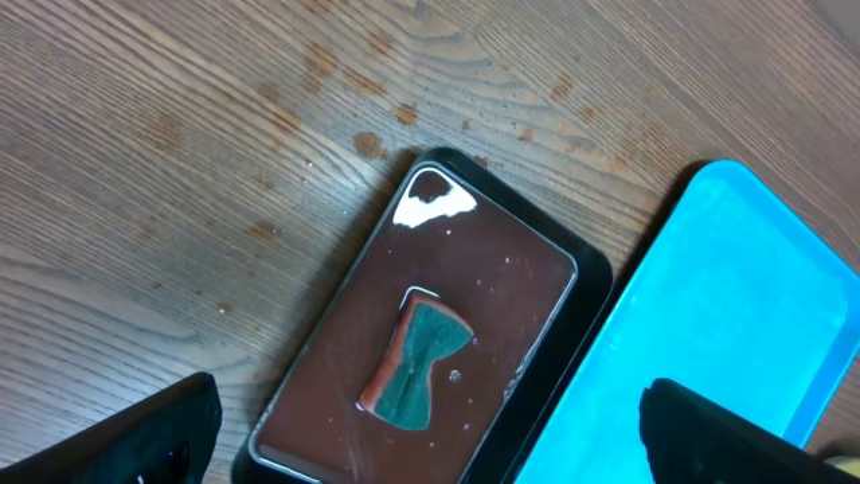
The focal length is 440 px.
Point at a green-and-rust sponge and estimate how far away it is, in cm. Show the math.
Pixel: (432, 334)
Opposite edges: (388, 422), (445, 307)
Apparent size = √((445 - 388)² + (422 - 307)²) = 128 px
True size ≈ 9.7 cm
Depth = focal length × true size / apparent size = 440 × 9.7 / 128 = 33.3 cm
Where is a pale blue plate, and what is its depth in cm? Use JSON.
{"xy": [733, 321], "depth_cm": 43.3}
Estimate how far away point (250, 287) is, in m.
0.304
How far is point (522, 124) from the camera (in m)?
0.350
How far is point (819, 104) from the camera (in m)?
0.440
